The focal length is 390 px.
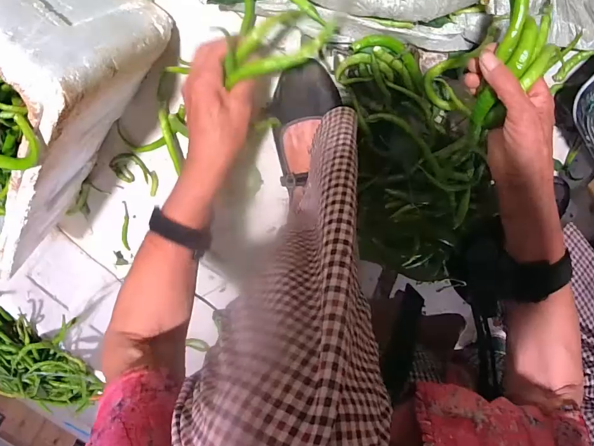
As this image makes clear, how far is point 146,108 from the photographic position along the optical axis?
512 mm

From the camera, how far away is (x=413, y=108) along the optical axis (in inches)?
17.77

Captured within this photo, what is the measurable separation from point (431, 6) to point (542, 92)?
15.6 centimetres

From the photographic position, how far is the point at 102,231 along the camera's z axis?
713mm

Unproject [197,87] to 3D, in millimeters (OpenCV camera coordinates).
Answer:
(-93, -127, 342)

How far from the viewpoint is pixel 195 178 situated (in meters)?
0.363

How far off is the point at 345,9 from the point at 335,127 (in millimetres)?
154

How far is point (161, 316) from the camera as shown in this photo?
0.355m

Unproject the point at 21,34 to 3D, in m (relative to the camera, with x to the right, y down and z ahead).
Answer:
(-0.224, -0.148, 0.232)

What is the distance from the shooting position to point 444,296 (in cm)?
69.2

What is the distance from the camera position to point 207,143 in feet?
1.169

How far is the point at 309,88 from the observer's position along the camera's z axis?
0.431 m

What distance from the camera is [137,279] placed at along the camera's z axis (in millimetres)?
351

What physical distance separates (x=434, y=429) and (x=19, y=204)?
1.393ft

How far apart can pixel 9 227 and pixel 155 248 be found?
8.15 inches

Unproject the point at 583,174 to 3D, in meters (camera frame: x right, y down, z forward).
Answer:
(0.450, -0.052, 0.483)
